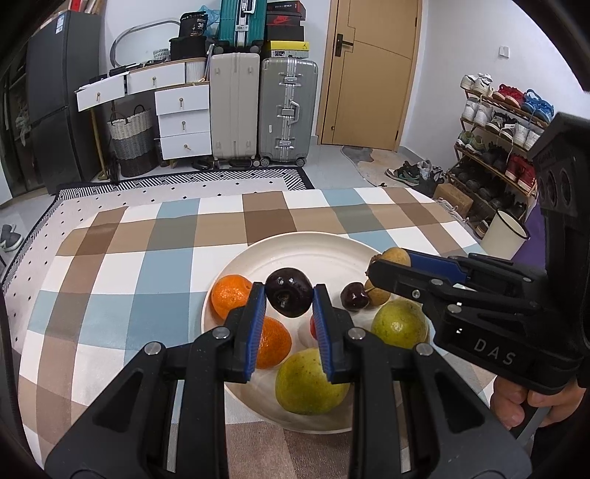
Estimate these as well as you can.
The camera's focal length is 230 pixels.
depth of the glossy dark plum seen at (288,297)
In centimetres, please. 12.6 centimetres, roughly.
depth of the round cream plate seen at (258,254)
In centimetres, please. 27.1 centimetres, roughly.
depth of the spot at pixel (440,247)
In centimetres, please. 34.6 centimetres, roughly.
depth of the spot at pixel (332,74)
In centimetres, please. 175.1 centimetres, roughly.
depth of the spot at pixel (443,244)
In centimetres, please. 35.4 centimetres, roughly.
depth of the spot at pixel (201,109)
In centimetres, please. 132.2 centimetres, roughly.
